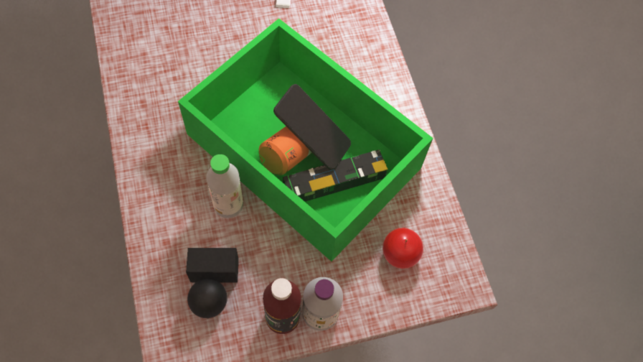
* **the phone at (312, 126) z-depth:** 4.0 ft
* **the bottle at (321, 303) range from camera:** 3.5 ft
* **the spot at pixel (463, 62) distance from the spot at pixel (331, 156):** 4.2 ft
